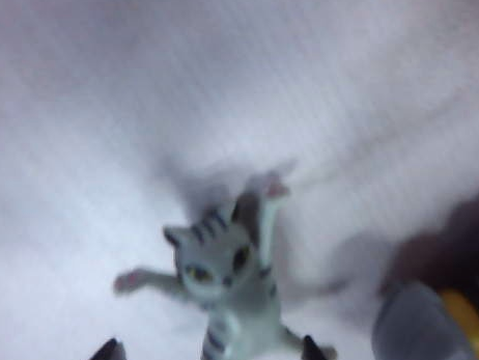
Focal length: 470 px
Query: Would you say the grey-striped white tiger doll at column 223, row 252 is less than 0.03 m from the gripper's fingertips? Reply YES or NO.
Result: YES.
